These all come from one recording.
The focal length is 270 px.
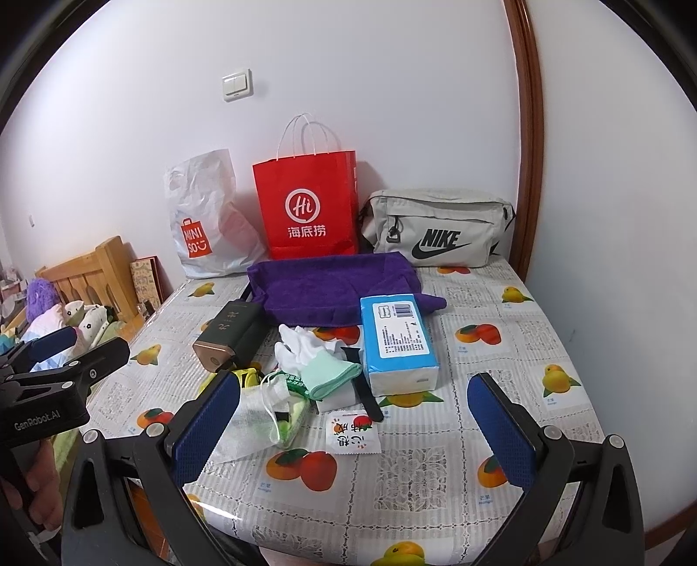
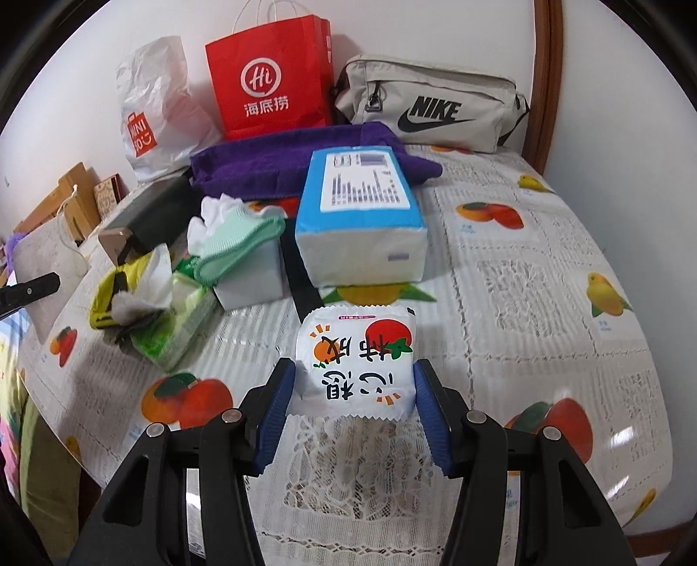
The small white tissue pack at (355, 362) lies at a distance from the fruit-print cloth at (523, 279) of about 7.0 inches.
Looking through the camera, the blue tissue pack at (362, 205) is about 7.1 inches away.
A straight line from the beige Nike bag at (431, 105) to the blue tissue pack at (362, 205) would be 14.0 inches long.
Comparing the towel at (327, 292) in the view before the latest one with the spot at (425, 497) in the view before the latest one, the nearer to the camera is the spot at (425, 497) in the view before the latest one.
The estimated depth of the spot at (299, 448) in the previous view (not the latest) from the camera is 11.1 inches.
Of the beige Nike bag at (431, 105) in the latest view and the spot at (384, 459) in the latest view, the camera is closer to the spot at (384, 459) in the latest view.
